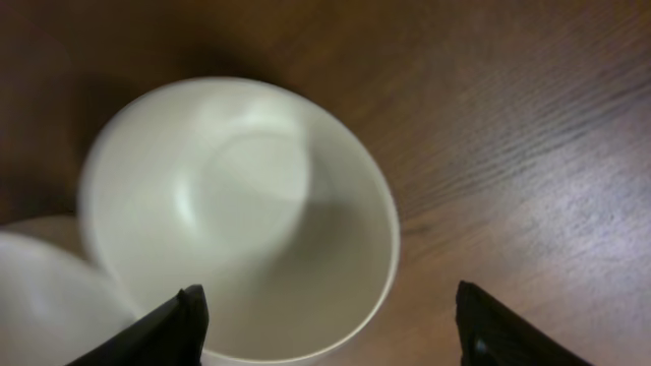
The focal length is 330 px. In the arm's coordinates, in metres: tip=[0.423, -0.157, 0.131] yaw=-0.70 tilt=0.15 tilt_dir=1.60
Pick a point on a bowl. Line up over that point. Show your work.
Bowl: at (236, 201)
Spot straight below the gripper: (344, 171)
Error right in the image ≈ -0.077 m
Error up in the image ≈ -0.025 m
Image right, in the arm's axes = (cos(yaw), sin(yaw)) = (cos(-0.70), sin(-0.70)) = (0.765, -0.644)
Image up, in the arm's axes = (-sin(yaw), cos(yaw)) = (0.644, 0.765)
Move = error right × image right + error up × image up = -0.077 × (0.765, -0.644) + (-0.025) × (0.644, 0.765) = (-0.075, 0.030) m
New position = tip + move = (0.423, -0.157) + (-0.075, 0.030) = (0.348, -0.127) m
Distance to move = √((-0.075)² + 0.030²) = 0.081 m
Lined up before the move (within 0.02 m)? 0.081 ≥ 0.02, so no
